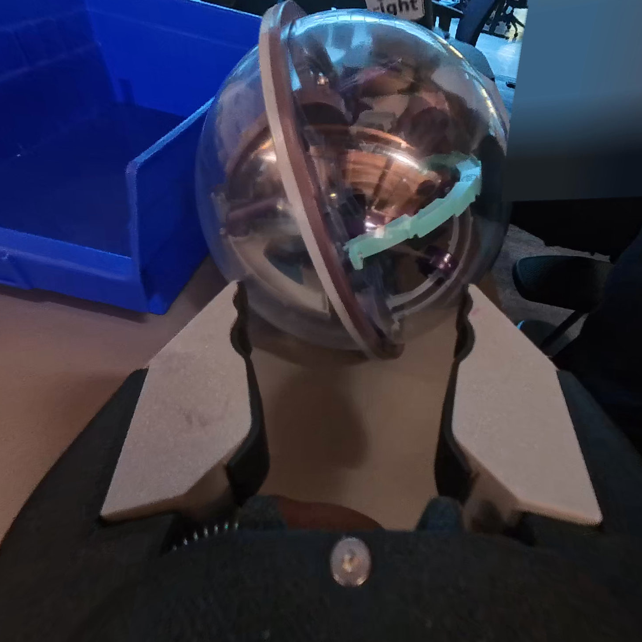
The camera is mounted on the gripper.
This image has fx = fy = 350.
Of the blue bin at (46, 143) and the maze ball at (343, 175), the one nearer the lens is the maze ball.
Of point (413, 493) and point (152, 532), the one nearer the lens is point (152, 532).
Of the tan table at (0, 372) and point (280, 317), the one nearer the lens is point (280, 317).
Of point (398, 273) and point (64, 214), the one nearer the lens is point (398, 273).
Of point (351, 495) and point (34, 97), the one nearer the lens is point (351, 495).
